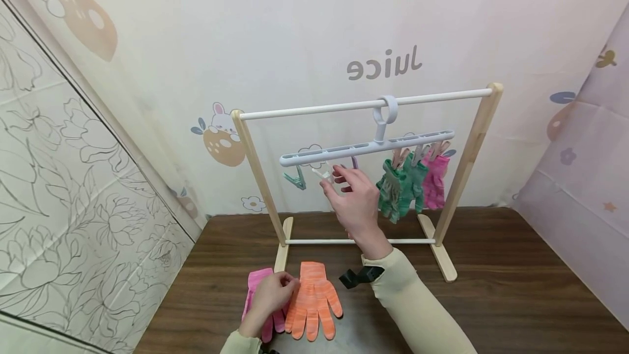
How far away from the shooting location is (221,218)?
829 millimetres

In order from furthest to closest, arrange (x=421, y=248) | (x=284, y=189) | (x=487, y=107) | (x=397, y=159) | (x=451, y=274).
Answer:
1. (x=284, y=189)
2. (x=421, y=248)
3. (x=451, y=274)
4. (x=397, y=159)
5. (x=487, y=107)

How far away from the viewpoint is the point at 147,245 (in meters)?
0.550

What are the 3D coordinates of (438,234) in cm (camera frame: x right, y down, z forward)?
(33.8, 16.2, 58.5)

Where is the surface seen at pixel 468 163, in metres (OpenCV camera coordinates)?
(0.307, -0.029, 0.434)

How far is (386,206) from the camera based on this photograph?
0.575 meters

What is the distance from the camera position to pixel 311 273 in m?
0.592

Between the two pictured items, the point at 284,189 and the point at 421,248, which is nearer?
the point at 421,248

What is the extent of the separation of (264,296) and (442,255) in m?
0.452

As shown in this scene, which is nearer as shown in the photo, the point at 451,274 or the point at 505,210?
the point at 451,274

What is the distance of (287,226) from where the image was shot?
747mm

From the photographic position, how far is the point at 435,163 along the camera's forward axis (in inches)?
20.73

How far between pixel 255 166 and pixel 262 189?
0.069 m

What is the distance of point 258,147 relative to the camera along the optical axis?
0.651 m

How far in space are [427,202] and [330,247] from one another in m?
0.302

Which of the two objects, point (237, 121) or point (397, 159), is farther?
point (397, 159)

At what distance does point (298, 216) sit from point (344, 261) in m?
0.229

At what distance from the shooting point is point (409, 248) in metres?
0.641

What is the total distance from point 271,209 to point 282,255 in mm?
180

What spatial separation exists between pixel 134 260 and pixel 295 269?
377 millimetres

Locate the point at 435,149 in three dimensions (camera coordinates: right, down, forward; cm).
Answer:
(28.5, -6.8, 50.4)

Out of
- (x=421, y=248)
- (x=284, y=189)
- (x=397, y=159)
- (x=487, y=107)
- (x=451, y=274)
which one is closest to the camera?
(x=487, y=107)

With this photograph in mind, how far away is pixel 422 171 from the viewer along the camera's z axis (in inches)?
19.59
